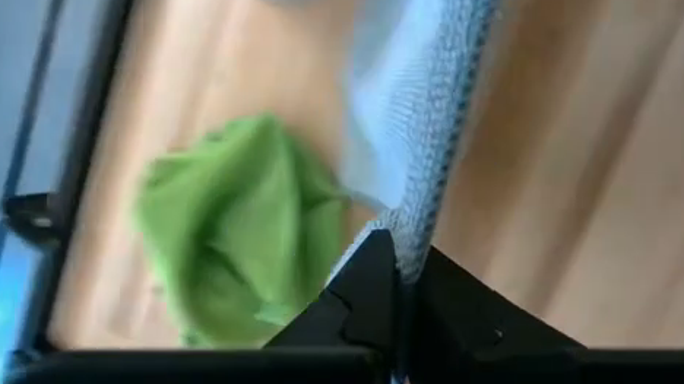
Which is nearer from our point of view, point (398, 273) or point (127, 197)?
point (398, 273)

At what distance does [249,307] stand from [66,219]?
0.797 feet

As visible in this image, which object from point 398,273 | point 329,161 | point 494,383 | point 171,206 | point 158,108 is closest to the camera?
point 494,383

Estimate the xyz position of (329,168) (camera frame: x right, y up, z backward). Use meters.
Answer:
(-0.009, 0.018, -0.356)

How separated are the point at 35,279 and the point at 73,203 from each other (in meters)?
0.096

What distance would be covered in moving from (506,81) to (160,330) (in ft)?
1.172

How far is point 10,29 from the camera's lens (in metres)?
1.743

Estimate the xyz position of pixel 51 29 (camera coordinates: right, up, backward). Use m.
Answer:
(-1.017, 0.570, -1.656)

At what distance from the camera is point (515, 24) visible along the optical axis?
29.7 centimetres

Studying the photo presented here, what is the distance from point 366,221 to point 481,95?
119 millimetres

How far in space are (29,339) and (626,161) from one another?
0.561 meters

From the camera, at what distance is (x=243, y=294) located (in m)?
0.334

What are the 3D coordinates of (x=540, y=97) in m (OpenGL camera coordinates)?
(0.126, 0.061, -0.295)

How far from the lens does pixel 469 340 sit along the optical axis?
61 mm

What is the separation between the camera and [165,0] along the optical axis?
1.343ft

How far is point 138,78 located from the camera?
42.6cm

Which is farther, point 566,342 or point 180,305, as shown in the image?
point 180,305

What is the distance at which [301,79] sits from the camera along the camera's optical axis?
36.1 cm

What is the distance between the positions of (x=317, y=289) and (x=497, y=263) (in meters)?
0.121

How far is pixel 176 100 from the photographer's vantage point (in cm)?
41.1

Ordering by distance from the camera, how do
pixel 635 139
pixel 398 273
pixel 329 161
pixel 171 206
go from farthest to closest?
pixel 329 161 → pixel 171 206 → pixel 635 139 → pixel 398 273

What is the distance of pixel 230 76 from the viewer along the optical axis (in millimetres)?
387

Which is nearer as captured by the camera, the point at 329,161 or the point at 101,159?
the point at 329,161
